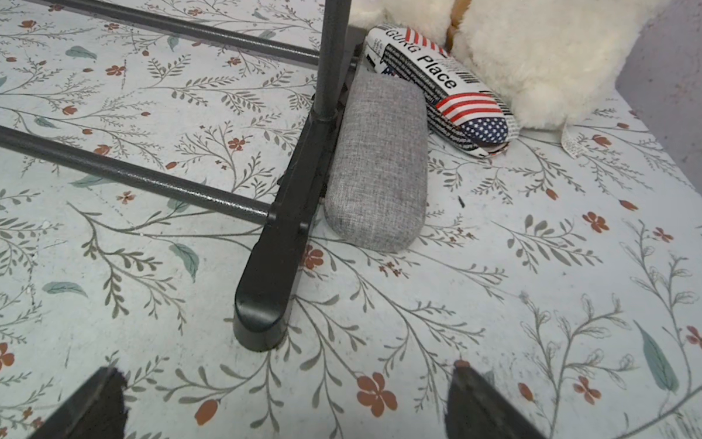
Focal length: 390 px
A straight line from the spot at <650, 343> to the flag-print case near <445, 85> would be 197mm long.
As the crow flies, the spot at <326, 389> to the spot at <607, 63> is 290mm.
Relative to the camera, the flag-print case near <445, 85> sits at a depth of 324mm.
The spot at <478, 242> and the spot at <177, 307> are 192mm apart.
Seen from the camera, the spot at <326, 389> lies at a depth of 201mm.
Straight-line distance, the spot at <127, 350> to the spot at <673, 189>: 406mm.
